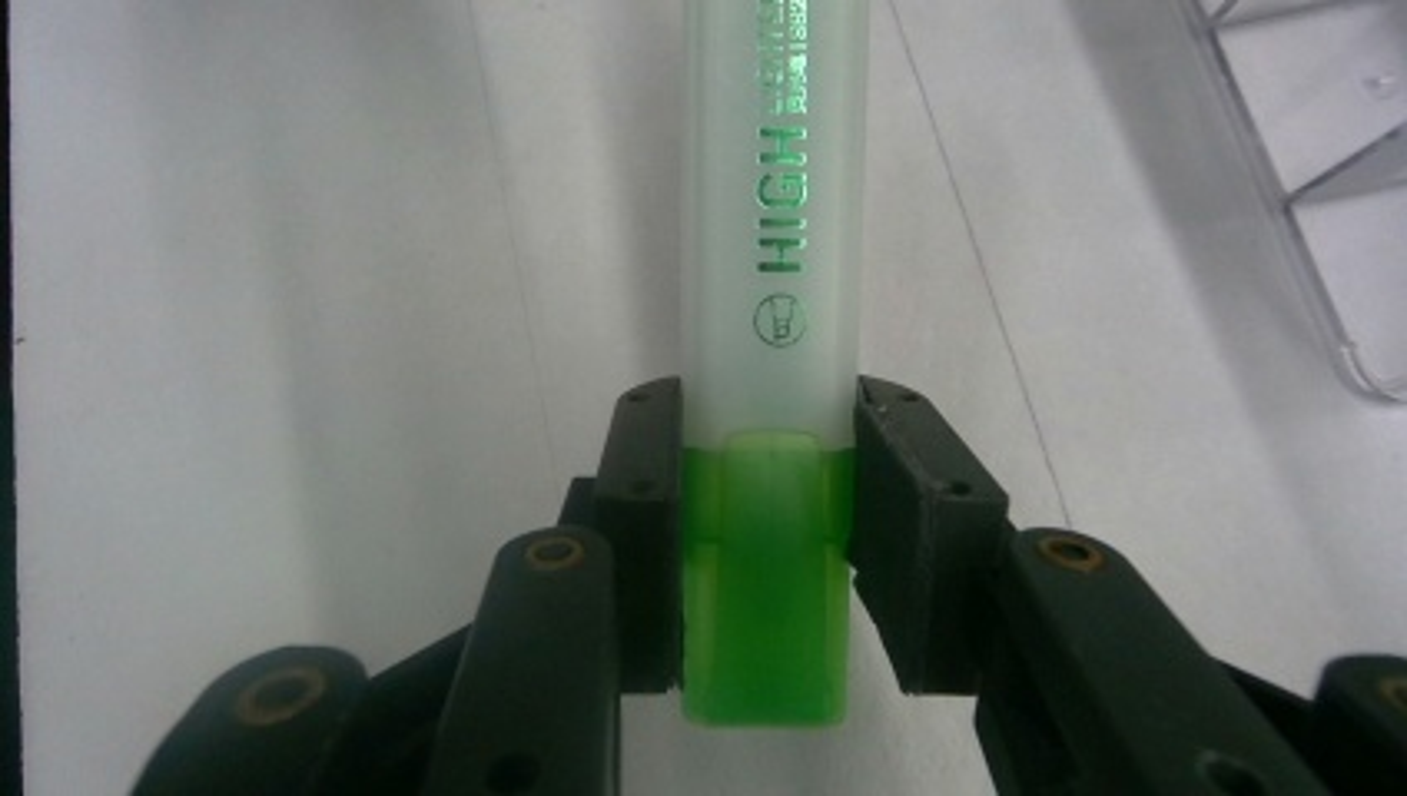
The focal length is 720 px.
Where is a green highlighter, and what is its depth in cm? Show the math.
Location: (774, 147)
Opposite edges: (684, 361), (853, 364)
Size in the image = sqrt((853 - 684)**2 + (364 - 361)**2) = 169 px
True size ~ 1.9 cm
Distance = focal length * true size / size in the image = 720 * 1.9 / 169 = 8.1 cm
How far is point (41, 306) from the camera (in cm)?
15.2
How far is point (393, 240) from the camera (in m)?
0.151
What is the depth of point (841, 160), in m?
0.080
